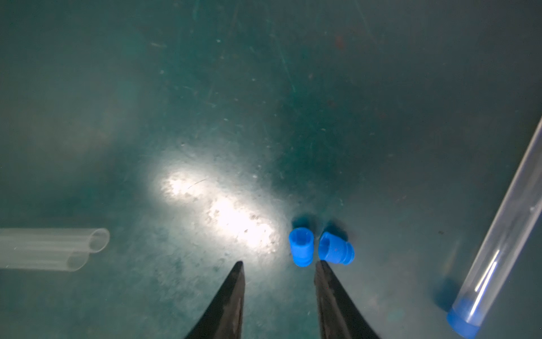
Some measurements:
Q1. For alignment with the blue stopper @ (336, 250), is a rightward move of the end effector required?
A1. yes

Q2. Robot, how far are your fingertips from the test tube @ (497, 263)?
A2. 14.8 centimetres

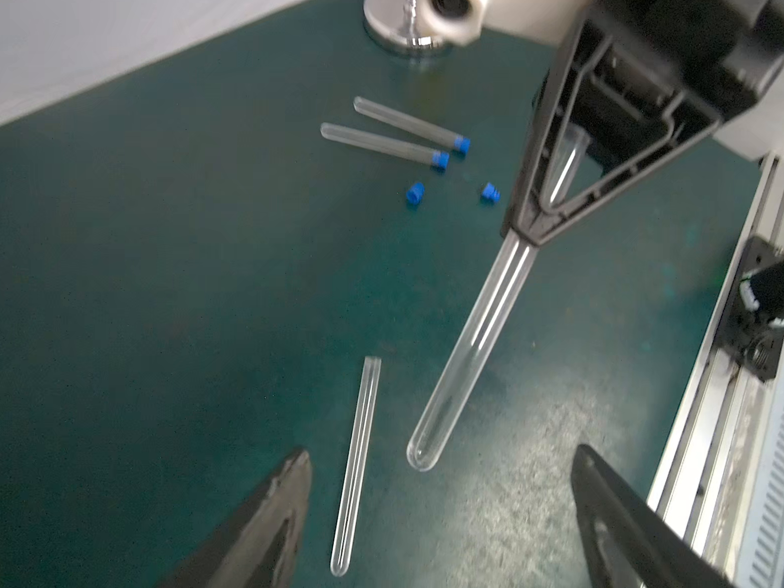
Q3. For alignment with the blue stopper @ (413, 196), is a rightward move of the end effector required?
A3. no

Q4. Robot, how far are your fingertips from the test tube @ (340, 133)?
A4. 42.1 centimetres

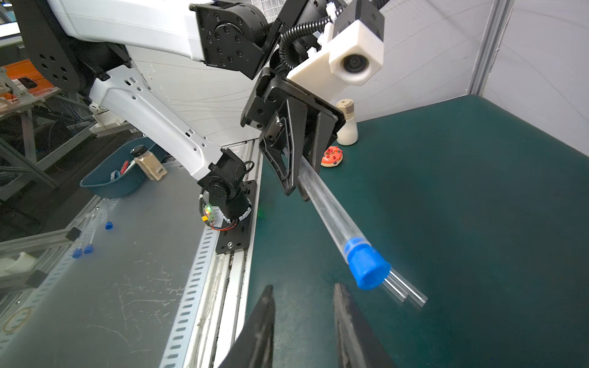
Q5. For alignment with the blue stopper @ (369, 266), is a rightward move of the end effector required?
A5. yes

